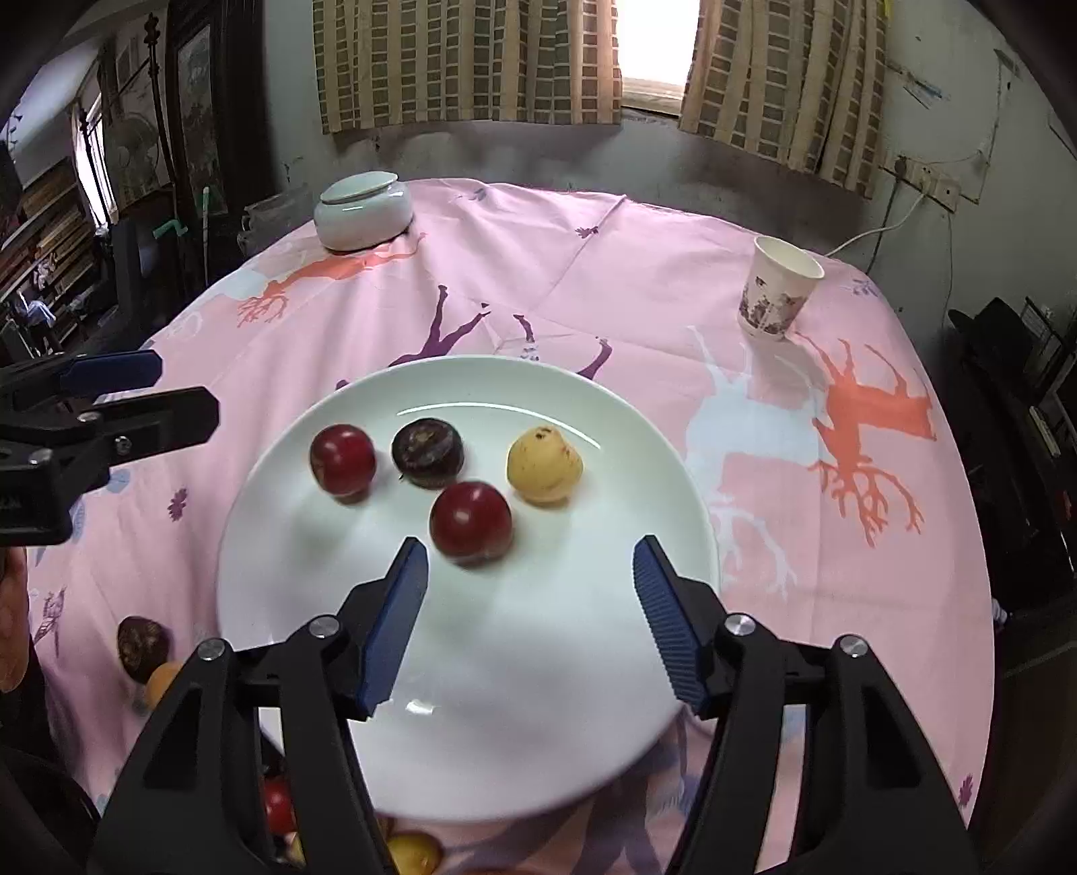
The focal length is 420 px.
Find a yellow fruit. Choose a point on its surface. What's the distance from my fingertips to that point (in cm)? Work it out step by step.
Where the fingertips would meet: pixel (536, 554), depth ≈ 12.9 cm
Yellow fruit: pixel (544, 465), depth ≈ 20.0 cm
Forward = object depth − fingertip depth = 20.0 − 12.9 = 7.1 cm
Right of the fingertips ≈ 0.4 cm
Down from the fingertips ≈ -2.4 cm
Distance = √(forward² + right² + down²) = √(7.1² + 0.4² + (-2.4)²) = 7.5 cm
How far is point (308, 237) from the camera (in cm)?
49.6
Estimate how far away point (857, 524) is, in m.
0.204
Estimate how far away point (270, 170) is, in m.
1.122
